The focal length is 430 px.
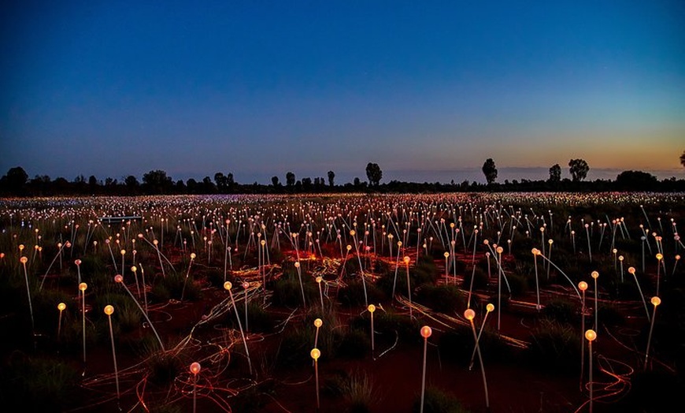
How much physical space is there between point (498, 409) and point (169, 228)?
13.3 m

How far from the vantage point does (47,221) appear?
15.1 m

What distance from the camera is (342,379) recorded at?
3832 millimetres

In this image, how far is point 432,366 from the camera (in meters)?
4.21

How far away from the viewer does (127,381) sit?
3.88m

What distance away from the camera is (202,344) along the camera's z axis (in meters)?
4.75

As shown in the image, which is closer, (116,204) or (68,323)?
(68,323)

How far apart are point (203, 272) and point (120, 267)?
69.9 inches

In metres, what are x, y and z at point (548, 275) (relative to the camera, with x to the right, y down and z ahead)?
(3.70, 1.24, 7.65)

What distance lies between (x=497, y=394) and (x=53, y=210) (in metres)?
20.6

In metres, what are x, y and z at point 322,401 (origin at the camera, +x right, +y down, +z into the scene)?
(-0.17, 1.63, 3.55)

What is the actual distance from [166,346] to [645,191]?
135ft

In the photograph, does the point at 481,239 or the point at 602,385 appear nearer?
the point at 602,385

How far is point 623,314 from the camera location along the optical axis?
5.65 meters

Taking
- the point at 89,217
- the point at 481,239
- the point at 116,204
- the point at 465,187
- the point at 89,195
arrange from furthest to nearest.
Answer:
the point at 465,187 > the point at 89,195 > the point at 116,204 > the point at 89,217 > the point at 481,239

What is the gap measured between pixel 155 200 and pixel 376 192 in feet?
88.2

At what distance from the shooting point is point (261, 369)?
4.08m

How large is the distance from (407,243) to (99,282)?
792 cm

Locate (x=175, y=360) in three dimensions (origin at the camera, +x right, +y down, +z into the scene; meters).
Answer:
(-1.59, 1.47, 4.05)

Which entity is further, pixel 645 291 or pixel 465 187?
pixel 465 187

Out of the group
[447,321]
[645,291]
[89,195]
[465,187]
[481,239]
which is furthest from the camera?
[465,187]

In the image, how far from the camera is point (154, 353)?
13.6 feet

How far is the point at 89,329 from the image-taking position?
15.5 ft
